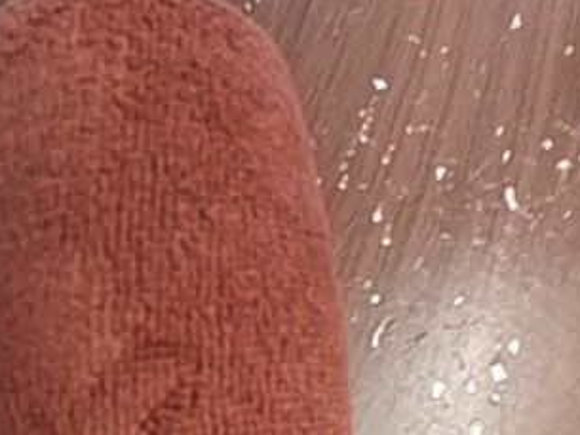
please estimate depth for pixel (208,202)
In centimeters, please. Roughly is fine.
Roughly 7 cm.

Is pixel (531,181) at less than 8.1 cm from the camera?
No

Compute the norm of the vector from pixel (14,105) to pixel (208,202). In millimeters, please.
About 27 mm.

